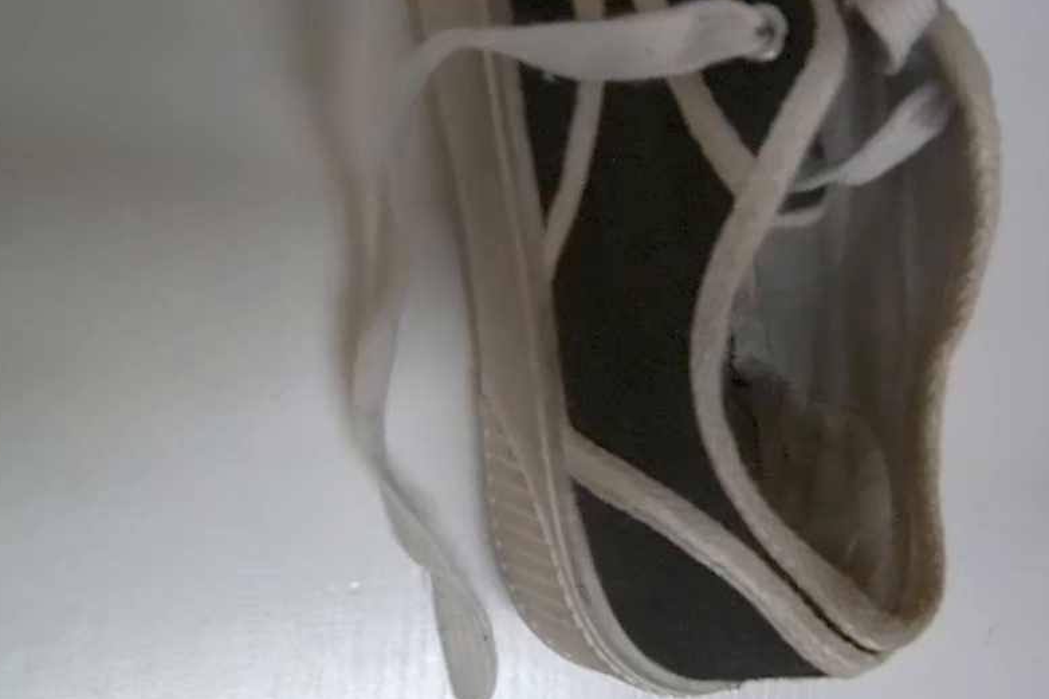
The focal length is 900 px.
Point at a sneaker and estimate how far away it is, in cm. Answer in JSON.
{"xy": [699, 82], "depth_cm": 14.4}
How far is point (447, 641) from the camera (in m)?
0.206
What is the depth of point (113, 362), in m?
0.162
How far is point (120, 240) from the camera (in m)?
0.160
